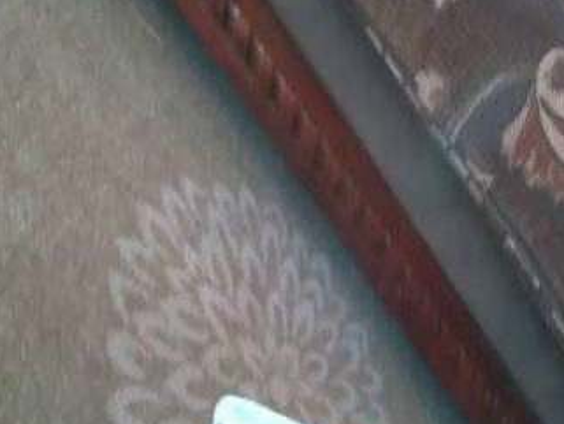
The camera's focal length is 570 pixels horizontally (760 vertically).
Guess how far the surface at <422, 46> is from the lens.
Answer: 21.8 in
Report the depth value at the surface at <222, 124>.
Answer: 31.6 in
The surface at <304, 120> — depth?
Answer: 27.3 in
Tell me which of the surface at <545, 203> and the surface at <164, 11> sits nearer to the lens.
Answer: the surface at <545, 203>
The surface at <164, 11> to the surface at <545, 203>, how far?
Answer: 21.0 in
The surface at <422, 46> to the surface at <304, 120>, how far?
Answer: 7.1 in
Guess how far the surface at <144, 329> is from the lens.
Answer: 22.1 in
